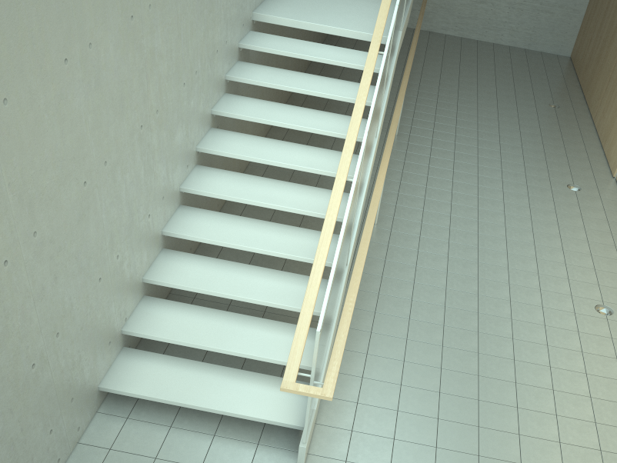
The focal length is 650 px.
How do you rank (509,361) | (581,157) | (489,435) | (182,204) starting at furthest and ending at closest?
(581,157) → (182,204) → (509,361) → (489,435)

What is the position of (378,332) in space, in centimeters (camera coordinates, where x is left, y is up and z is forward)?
(-62, -86, 585)

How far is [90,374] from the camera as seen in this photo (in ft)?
14.7

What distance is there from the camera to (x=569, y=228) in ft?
26.5

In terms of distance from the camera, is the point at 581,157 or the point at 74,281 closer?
the point at 74,281

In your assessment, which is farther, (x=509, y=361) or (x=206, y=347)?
(x=509, y=361)

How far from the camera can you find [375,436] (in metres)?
4.68

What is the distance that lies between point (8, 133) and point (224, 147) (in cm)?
313

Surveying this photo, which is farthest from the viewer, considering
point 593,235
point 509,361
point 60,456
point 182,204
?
point 593,235

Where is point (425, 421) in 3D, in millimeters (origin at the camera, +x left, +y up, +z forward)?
(-900, -1406, 4878)

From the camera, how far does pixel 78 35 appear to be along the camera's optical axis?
4061 millimetres

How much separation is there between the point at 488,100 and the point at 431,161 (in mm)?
3021

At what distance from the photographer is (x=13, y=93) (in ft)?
11.3

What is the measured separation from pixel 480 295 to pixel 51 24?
171 inches

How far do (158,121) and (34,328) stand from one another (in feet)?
7.06

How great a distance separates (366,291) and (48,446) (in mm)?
3376

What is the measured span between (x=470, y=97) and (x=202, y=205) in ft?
21.2

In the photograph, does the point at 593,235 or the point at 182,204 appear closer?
the point at 182,204

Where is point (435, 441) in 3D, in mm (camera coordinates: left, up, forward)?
(-949, -1514, 4683)

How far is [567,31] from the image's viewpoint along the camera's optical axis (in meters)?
14.6

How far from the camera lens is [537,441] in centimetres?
479

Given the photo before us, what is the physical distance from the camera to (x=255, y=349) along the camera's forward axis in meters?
4.94

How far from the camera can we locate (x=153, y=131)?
17.4ft
